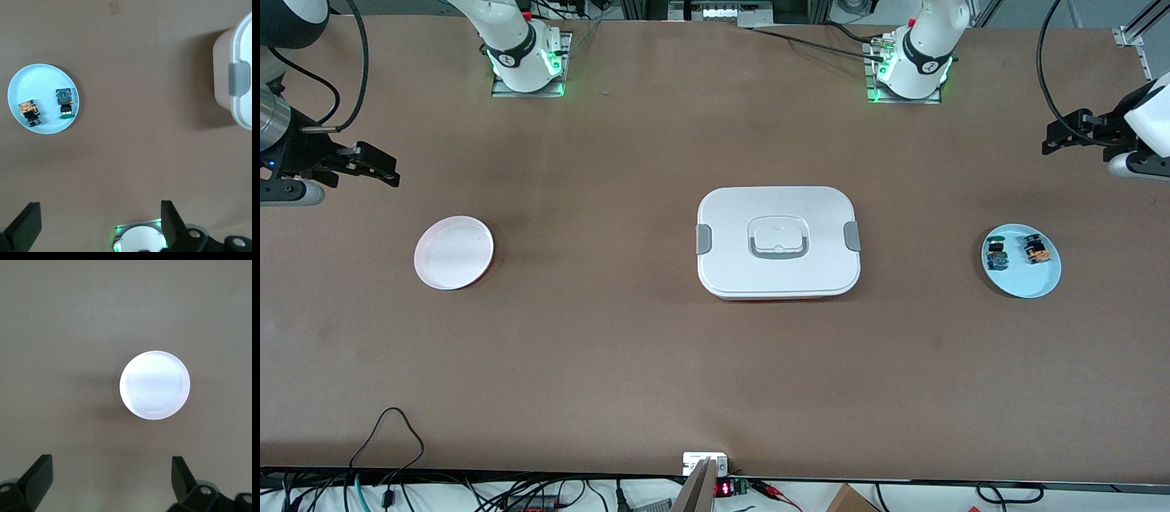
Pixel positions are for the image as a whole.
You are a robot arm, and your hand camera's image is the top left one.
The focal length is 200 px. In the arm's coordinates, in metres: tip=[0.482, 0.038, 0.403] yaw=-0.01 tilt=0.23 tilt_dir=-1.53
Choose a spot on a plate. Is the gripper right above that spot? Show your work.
Plate: at (42, 84)
Spot straight below the gripper: (109, 104)
Offset right in the picture: about -0.174 m
Offset up in the picture: about 0.057 m
Picture right, in the arm's axes = (cos(yaw), sin(yaw)) = (cos(-0.01), sin(-0.01)) = (1.000, -0.010)
Picture up, in the arm's axes = (-sin(yaw), cos(yaw)) = (0.010, 1.000)
Move = offset right * picture right + offset up * picture up = -0.174 * (1.000, -0.010) + 0.057 * (0.010, 1.000) = (-0.173, 0.059) m
New position = tip + move = (0.482, 0.038) + (-0.173, 0.059) = (0.309, 0.097) m
Length of the move = sqrt((-0.173)^2 + 0.059^2) = 0.183 m
Lined up (within 0.02 m)? 0.183 >= 0.02, so no
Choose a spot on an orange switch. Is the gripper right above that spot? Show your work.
Orange switch: at (29, 112)
Spot straight below the gripper: (109, 104)
Offset right in the picture: about -0.209 m
Offset up in the picture: about -0.013 m
Picture right, in the arm's axes = (cos(yaw), sin(yaw)) = (cos(-0.01), sin(-0.01)) = (1.000, -0.010)
Picture up, in the arm's axes = (-sin(yaw), cos(yaw)) = (0.010, 1.000)
Move = offset right * picture right + offset up * picture up = -0.209 * (1.000, -0.010) + (-0.013) * (0.010, 1.000) = (-0.209, -0.011) m
New position = tip + move = (0.482, 0.038) + (-0.209, -0.011) = (0.273, 0.027) m
Length of the move = sqrt((-0.209)^2 + (-0.011)^2) = 0.209 m
Lined up (within 0.02 m)? 0.209 >= 0.02, so no
